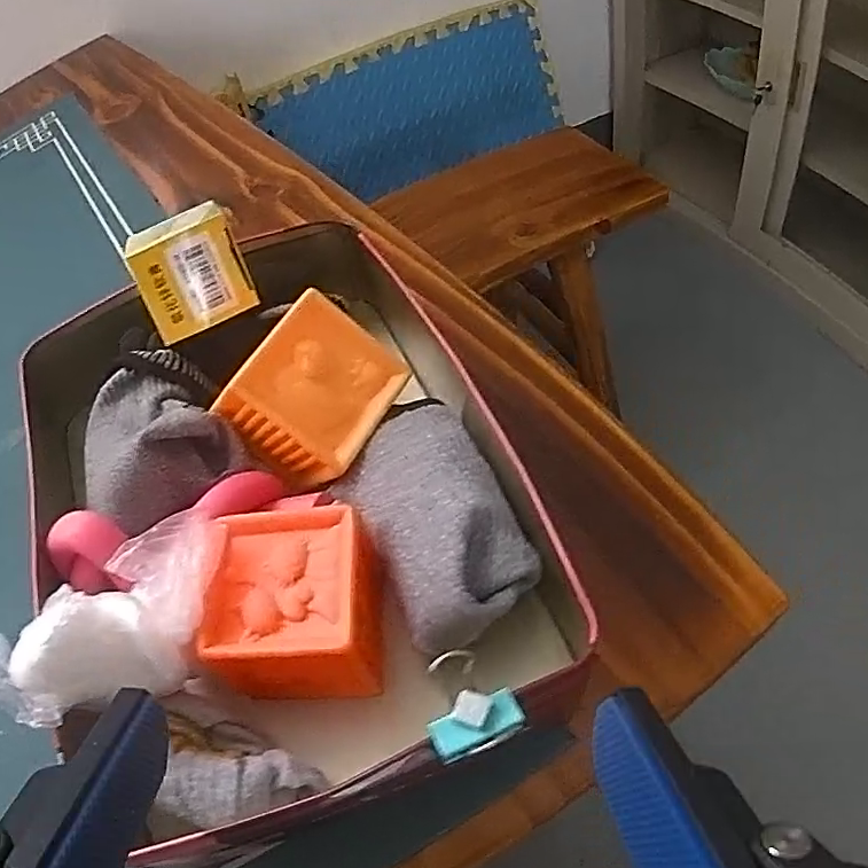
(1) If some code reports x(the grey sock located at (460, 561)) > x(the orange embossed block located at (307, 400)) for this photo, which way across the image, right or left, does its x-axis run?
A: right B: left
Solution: A
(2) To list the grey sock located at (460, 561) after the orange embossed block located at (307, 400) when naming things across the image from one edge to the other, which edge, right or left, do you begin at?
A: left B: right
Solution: A
